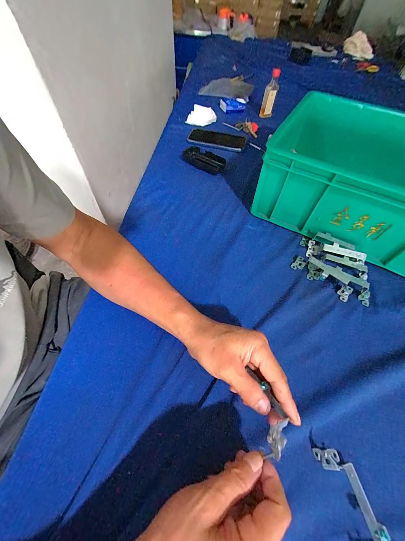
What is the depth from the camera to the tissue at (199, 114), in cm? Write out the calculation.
Edges: (187, 117), (216, 117)
Actual size across the line of sight ≈ 9.3 cm
Size in pixels = 216 - 187 = 29 px
Focal length ≈ 220 px
Distance from the camera = focal length * actual size / size in pixels = 220 * 9.3 / 29 = 70.6 cm
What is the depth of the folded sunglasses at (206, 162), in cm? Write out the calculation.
Edges: (182, 152), (224, 168)
Actual size across the line of sight ≈ 11.7 cm
Size in pixels = sqrt((224 - 182)^2 + (168 - 152)^2) = 45 px
Distance from the camera = focal length * actual size / size in pixels = 220 * 11.7 / 45 = 57.2 cm
